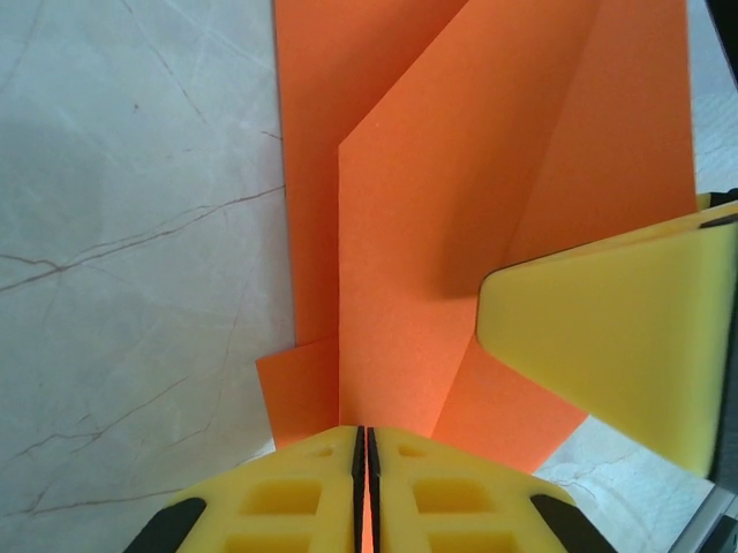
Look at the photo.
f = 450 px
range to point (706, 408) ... 6.1 cm
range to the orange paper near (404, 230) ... 9.2 cm
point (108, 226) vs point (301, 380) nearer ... Point (108, 226)
